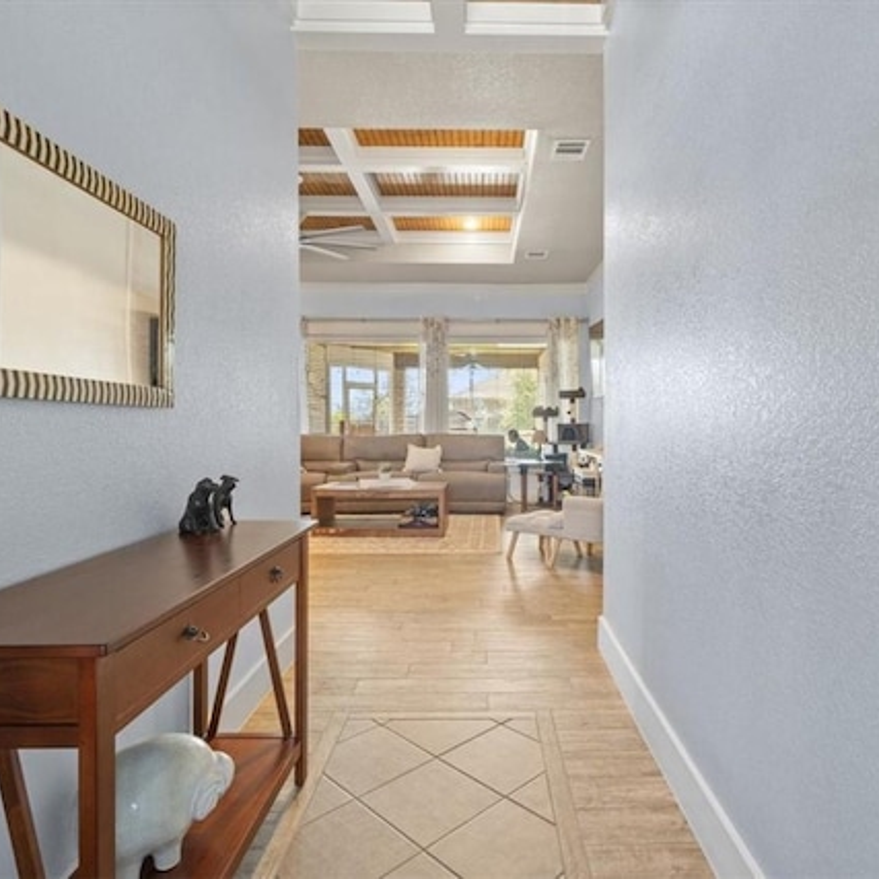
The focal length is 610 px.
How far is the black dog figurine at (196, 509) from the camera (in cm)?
172.4
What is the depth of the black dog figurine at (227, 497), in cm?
176.9
